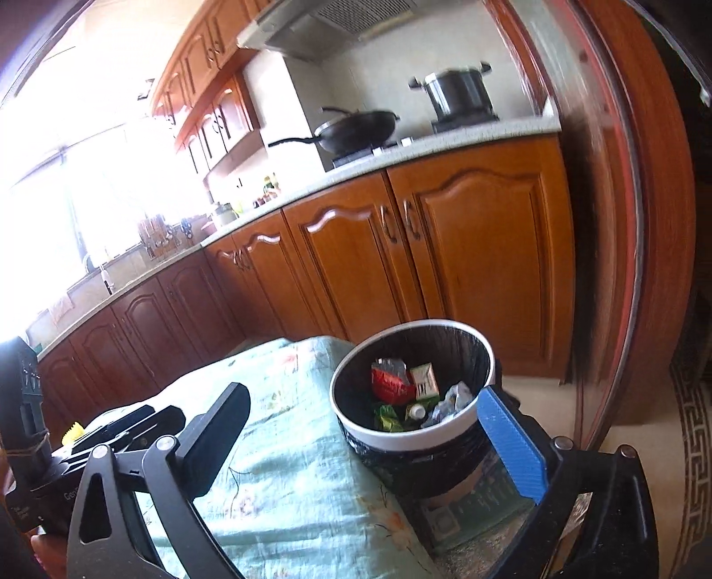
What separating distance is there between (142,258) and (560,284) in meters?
2.319

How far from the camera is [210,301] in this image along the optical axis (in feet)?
5.084

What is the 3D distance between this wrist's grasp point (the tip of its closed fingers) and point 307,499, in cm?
18.0

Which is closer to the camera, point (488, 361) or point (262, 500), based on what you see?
point (262, 500)

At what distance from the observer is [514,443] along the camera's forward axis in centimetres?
7.3

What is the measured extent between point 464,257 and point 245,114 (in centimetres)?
132.6

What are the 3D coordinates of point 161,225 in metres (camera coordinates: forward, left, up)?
(1.529, 1.440, 0.573)

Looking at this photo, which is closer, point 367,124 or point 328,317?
point 367,124

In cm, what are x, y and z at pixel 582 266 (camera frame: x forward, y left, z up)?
(56.5, -59.8, 10.7)

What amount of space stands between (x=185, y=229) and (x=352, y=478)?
2.095 meters

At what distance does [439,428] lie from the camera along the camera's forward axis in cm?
22.7

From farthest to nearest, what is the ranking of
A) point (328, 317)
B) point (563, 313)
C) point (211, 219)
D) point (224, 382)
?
point (211, 219) → point (328, 317) → point (563, 313) → point (224, 382)

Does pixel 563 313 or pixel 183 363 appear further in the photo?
pixel 183 363

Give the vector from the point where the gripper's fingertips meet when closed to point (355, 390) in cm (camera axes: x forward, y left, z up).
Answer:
(23.3, 1.0, -8.0)

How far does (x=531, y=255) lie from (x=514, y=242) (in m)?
0.055

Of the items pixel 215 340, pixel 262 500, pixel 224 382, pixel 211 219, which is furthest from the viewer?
pixel 211 219

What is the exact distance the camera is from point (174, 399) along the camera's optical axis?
0.472m

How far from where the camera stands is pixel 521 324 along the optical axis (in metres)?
0.685

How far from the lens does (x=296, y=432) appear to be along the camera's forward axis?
30.2cm

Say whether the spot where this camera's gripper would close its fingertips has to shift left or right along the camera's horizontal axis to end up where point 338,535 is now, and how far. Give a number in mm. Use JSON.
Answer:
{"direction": "left", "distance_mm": 21}

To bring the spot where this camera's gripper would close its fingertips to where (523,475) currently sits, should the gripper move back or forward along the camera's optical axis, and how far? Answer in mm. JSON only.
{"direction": "back", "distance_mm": 65}

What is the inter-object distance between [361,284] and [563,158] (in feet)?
2.381

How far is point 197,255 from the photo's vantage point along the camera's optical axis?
1.474 metres

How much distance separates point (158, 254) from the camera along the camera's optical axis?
1.532 metres

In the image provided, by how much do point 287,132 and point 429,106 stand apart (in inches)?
26.45

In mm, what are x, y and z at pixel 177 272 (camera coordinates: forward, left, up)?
(1381, 1112, 196)

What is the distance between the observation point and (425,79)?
0.645 metres
